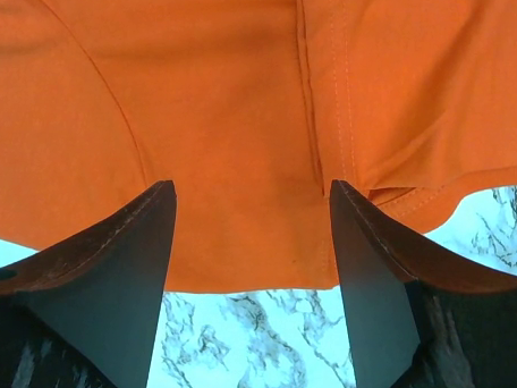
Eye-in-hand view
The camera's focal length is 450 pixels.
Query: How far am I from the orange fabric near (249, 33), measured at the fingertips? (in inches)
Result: Roughly 3.9 in.
